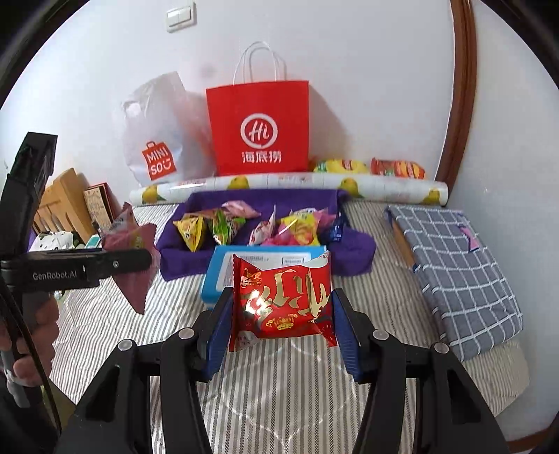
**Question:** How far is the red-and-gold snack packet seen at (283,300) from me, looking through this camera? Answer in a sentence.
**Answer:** That's 103 millimetres.

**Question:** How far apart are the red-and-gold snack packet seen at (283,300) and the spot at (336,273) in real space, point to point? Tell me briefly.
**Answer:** Estimated: 237 millimetres.

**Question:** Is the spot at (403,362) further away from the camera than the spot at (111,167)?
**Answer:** Nope.

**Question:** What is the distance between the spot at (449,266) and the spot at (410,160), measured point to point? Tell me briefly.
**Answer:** roughly 423 millimetres

